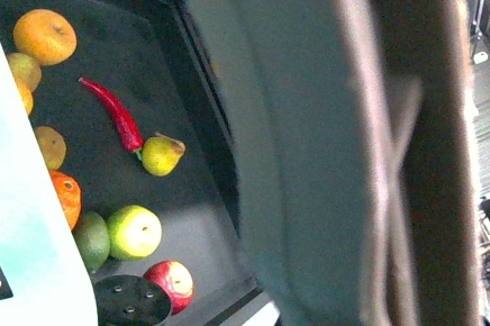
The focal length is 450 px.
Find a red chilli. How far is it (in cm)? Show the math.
Position in the image: (130, 136)
Edge pixels: (94, 82), (141, 150)
Size in pixels = sqrt((141 - 94)^2 + (150 - 82)^2) = 83 px
True size: about 13.8 cm
Depth = focal length * true size / size in pixels = 450 * 13.8 / 83 = 74.8 cm
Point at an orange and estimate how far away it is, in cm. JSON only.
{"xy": [45, 37], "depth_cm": 63.5}
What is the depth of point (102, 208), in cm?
67.7
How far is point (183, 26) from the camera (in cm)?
102.1
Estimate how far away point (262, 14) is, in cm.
6.6
